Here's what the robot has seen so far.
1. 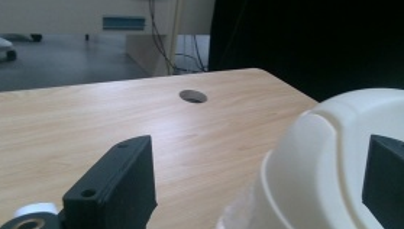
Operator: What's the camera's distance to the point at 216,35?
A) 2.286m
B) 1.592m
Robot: B) 1.592m
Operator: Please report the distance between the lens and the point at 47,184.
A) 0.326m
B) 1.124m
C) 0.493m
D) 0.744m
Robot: A) 0.326m
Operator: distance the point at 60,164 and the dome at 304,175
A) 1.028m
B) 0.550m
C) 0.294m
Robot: C) 0.294m
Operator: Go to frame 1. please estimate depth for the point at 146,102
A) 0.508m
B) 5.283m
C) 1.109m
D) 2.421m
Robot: A) 0.508m
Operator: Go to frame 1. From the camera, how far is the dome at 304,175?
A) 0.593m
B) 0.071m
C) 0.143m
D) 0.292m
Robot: C) 0.143m
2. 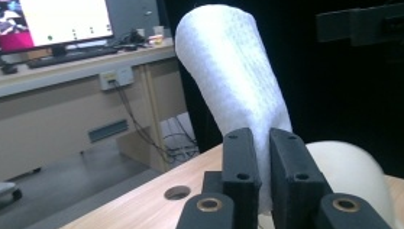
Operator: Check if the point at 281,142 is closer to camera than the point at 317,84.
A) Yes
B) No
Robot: A) Yes
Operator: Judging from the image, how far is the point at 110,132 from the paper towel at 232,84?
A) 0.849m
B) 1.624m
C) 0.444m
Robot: B) 1.624m
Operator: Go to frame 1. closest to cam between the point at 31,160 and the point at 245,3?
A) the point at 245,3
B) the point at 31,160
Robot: B) the point at 31,160
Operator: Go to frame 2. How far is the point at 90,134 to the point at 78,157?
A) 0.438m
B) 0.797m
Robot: B) 0.797m
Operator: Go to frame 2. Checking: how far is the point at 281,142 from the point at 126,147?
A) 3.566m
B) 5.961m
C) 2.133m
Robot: C) 2.133m
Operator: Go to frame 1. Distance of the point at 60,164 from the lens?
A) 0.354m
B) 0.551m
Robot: A) 0.354m
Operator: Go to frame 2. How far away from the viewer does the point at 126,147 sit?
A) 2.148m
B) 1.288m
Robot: A) 2.148m
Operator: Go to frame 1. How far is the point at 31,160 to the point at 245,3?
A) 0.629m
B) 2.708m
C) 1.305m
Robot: C) 1.305m
